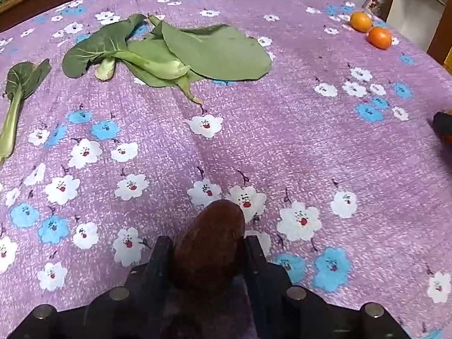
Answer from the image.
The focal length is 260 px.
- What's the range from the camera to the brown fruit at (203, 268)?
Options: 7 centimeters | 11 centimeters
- 11 centimeters
